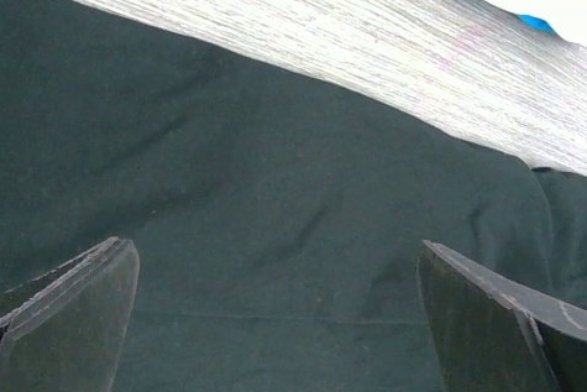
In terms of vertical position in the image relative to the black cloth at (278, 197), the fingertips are further down.
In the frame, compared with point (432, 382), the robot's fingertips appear higher.
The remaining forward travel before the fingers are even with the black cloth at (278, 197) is 9.5 cm.
